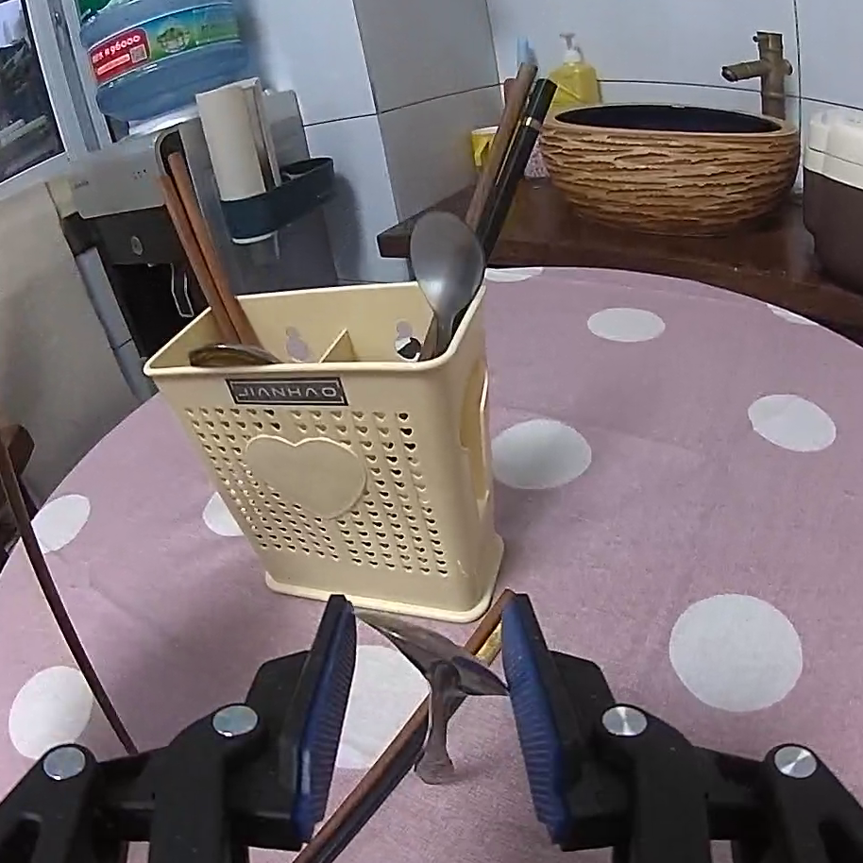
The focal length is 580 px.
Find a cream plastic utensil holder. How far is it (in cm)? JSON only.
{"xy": [350, 457], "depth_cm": 23.1}
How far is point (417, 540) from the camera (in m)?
0.26
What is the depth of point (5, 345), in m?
0.80
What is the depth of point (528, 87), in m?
0.20
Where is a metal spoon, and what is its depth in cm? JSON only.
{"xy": [445, 248], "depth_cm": 21.6}
